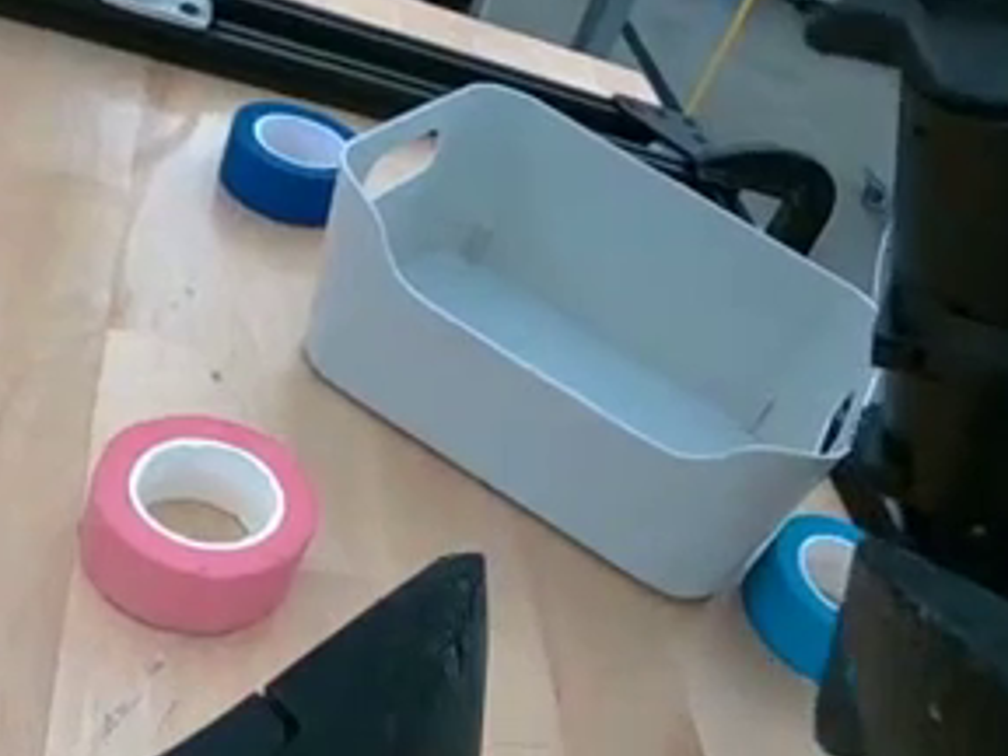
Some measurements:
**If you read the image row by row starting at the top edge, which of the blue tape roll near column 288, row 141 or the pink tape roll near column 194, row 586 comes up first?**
the blue tape roll

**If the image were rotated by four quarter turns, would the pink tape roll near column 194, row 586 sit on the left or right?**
left

